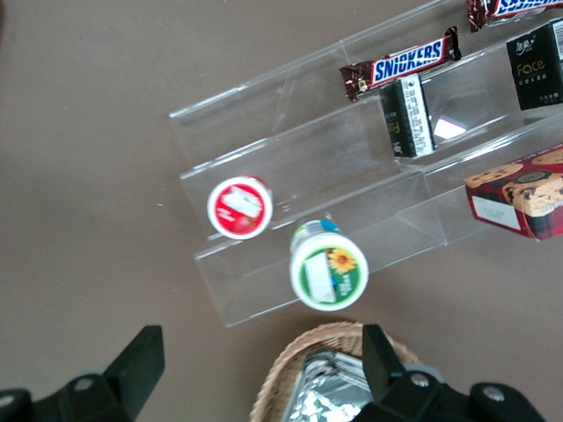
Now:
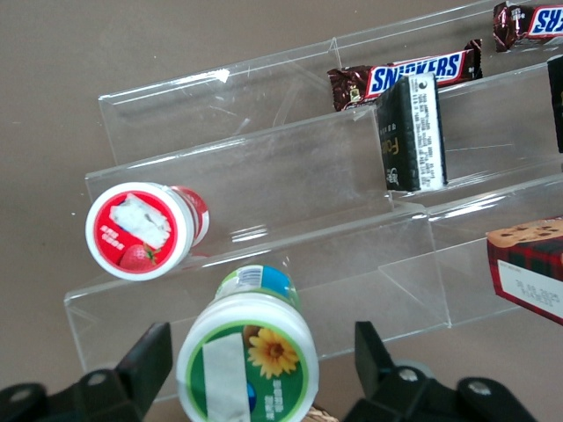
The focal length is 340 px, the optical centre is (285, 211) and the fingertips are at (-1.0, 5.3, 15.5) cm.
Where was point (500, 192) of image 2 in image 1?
[475, 149]
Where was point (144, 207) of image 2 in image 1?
[243, 193]
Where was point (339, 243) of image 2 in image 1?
[366, 199]
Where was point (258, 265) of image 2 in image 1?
[316, 220]
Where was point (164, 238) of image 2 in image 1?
[257, 211]
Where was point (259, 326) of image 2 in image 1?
[332, 247]
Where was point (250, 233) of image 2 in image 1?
[299, 201]
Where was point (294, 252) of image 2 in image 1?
[336, 209]
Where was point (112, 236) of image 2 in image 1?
[226, 214]
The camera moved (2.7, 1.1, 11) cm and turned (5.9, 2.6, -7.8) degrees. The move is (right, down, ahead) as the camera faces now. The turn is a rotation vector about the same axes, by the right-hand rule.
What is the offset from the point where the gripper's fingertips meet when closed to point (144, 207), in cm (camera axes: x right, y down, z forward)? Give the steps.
Match in image 1: (243, 193)
Lens distortion: small
Corrected for the turn = (243, 193) rotated by (-5.9, -2.6, 7.8) degrees = (228, 221)
Disparity in x = 228 - 144 = 84 px
Pixels from centre = 228 - 285 = -57 px
Depth = (focal length * move right - pixels from centre * move ahead) / disparity = (340 * 2.7 - (-57) * 11) / 84 = (918 - (-627)) / 84 = 1545 / 84 = 18.4 cm
Right of the camera = (x - centre x) * depth / focal length = (144 - 285) * 18.4 / 340 = -7.6 cm
Down from the camera = (y - centre y) * depth / focal length = (207 - 211) * 18.4 / 340 = -0.2 cm
From the fingertips = (right, down, depth) - fingertips = (-7.6, -0.2, 18.4) - (-1.0, 5.3, 15.5) = (-6.6, -5.5, 2.9) cm
Is that point where the fingertips would close? no
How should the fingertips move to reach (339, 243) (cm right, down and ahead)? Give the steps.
Match in image 1: (366, 199)
Lens distortion: small
Corrected for the turn = (366, 199) rotated by (-5.9, -2.6, 7.8) degrees = (349, 244)
Disparity in x = 349 - 339 = 10 px
Pixels from centre = 349 - 285 = 64 px
Depth = (focal length * move right - pixels from centre * move ahead) / disparity = (340 * 2.7 - 64 * 11) / 10 = (918 - 704) / 10 = 214 / 10 = 21.4 cm
Right of the camera = (x - centre x) * depth / focal length = (339 - 285) * 21.4 / 340 = 3.4 cm
Down from the camera = (y - centre y) * depth / focal length = (243 - 211) * 21.4 / 340 = 2.0 cm
From the fingertips = (right, down, depth) - fingertips = (3.4, 2.0, 21.4) - (-1.0, 5.3, 15.5) = (4.4, -3.3, 5.9) cm
Is that point where the fingertips would close? no
